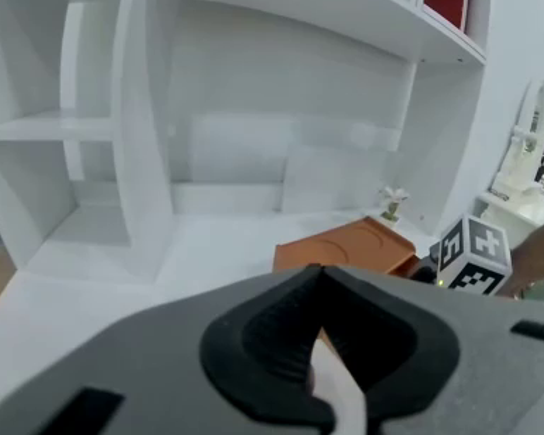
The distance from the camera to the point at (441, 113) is 42 centimetres.
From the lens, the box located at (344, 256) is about 37 centimetres away.
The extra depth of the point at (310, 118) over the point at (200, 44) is 14 centimetres.
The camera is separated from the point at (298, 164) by 54 centimetres.
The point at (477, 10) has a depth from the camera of 20 centimetres.
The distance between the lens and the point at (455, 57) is 29 centimetres.
